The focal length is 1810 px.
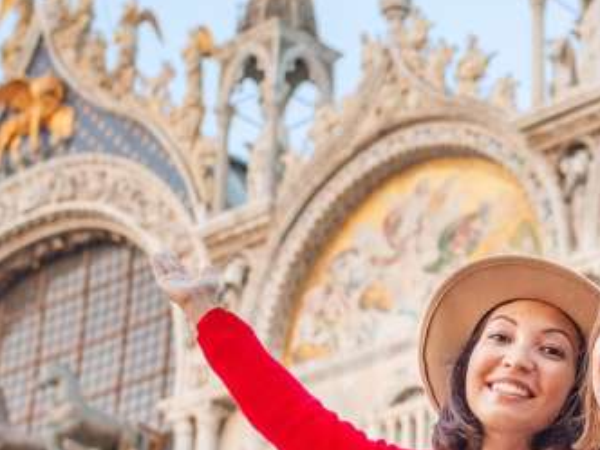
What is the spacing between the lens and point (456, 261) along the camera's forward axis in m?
17.3

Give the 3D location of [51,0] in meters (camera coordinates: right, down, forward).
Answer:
(-3.09, -2.83, 24.02)

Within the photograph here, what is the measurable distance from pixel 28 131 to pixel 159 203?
9.84 ft

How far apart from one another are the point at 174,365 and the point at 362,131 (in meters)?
3.94

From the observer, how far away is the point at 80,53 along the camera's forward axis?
23178mm

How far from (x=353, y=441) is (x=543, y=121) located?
13.7m

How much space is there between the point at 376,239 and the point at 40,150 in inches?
246

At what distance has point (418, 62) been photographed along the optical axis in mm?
18350

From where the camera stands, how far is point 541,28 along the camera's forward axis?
17756mm

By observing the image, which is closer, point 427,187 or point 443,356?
point 443,356

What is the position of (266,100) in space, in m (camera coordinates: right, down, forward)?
(-0.34, -1.35, 20.09)

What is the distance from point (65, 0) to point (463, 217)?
8391mm

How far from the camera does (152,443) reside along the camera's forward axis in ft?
65.9

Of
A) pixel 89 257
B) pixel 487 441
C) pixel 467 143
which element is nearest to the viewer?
pixel 487 441

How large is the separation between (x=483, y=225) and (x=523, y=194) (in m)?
0.52

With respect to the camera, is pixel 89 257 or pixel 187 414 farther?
pixel 89 257

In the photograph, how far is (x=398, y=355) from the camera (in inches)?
682

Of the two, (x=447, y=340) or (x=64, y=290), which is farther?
(x=64, y=290)

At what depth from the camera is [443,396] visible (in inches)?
140

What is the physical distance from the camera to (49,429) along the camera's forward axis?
19057mm

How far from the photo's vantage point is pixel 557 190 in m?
16.6

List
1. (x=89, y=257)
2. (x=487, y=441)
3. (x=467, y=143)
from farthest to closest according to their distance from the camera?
(x=89, y=257) → (x=467, y=143) → (x=487, y=441)

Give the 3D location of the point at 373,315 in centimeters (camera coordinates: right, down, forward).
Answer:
(72, 89, 1794)
